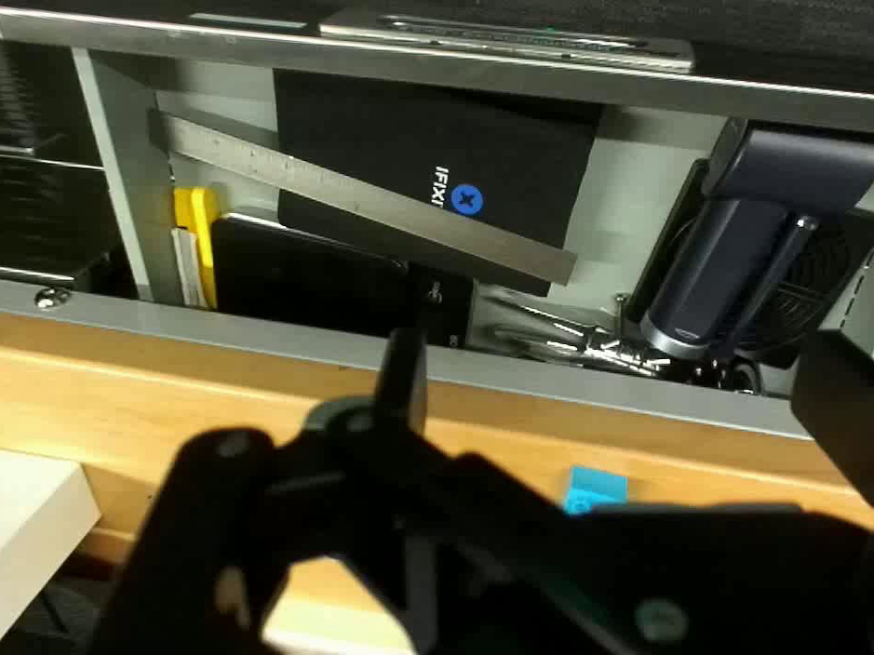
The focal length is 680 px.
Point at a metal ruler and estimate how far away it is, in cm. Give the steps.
Pixel: (204, 144)
Opposite edges: (166, 131), (570, 271)
Size in the image = √((570 − 166)² + (271 − 131)²) = 428 px
Physical size ≈ 30.5 cm
Distance from the camera = focal length × physical size ÷ size in the image = 680 × 30.5 ÷ 428 = 48.5 cm
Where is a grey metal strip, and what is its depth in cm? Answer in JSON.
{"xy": [759, 414], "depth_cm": 41.2}
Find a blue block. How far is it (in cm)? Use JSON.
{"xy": [597, 486], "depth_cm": 38.0}
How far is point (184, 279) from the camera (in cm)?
52.6
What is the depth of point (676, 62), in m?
0.348
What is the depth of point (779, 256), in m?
0.408
